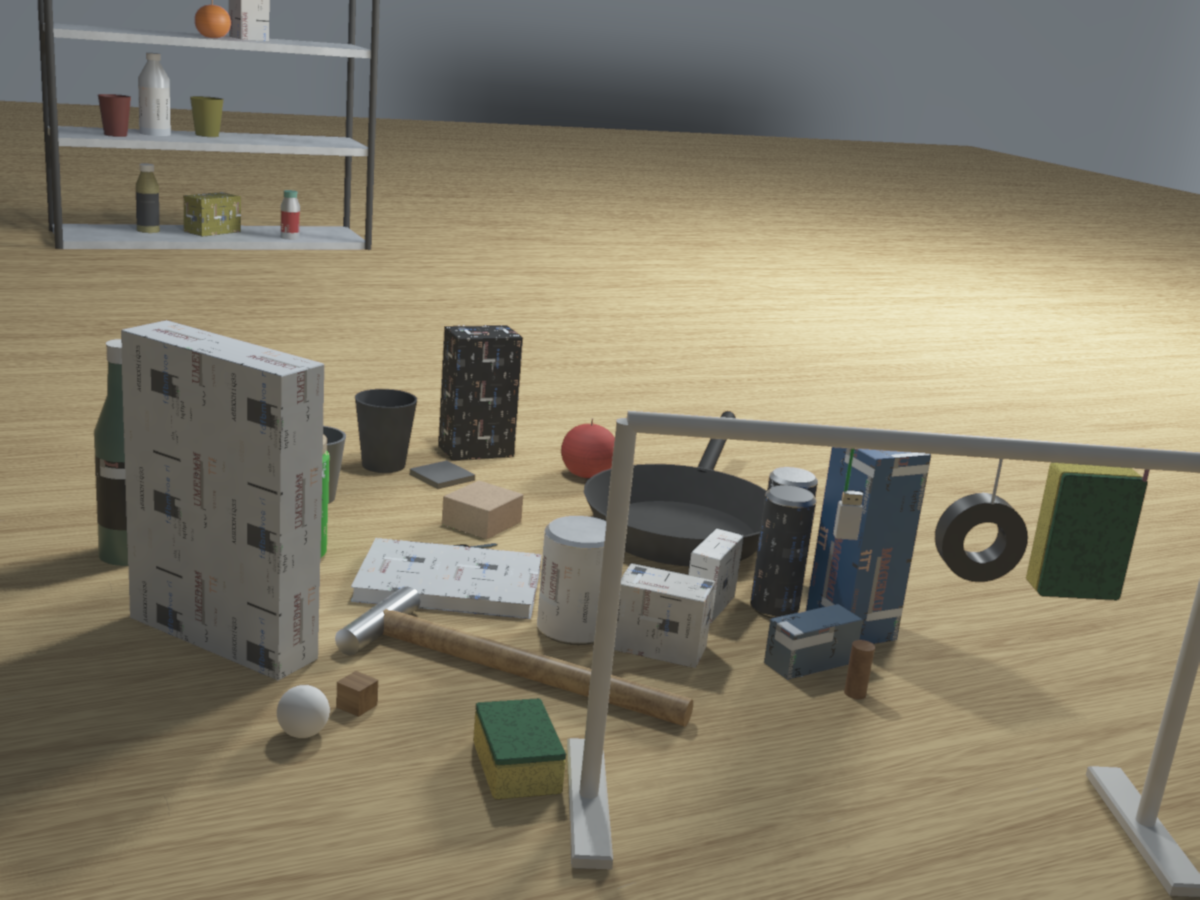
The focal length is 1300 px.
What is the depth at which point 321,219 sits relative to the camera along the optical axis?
329.8 cm

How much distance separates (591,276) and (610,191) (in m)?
1.37

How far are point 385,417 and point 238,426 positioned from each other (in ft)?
1.73

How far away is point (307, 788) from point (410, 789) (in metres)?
0.08

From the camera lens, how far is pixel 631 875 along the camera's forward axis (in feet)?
3.12

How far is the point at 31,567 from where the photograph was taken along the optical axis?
132.9cm

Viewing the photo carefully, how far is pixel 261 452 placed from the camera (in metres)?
1.10

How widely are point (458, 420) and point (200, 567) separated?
58.4 cm

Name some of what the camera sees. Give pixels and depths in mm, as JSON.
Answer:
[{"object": "box", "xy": [663, 615], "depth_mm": 1248}, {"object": "block", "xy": [357, 693], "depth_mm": 1113}]

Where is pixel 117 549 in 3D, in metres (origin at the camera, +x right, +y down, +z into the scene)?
(-0.499, 0.103, 1.345)

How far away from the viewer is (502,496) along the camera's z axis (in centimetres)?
153.2

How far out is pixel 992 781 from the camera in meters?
1.11

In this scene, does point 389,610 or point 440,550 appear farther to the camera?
point 440,550

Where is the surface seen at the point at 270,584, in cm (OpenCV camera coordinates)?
(-28.8, 11.8, 113.7)

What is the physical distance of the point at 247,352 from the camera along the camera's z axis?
1123 mm

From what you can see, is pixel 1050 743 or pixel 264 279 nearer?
pixel 1050 743

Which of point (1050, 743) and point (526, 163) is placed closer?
point (1050, 743)

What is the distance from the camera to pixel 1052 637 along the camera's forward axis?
4.568 ft
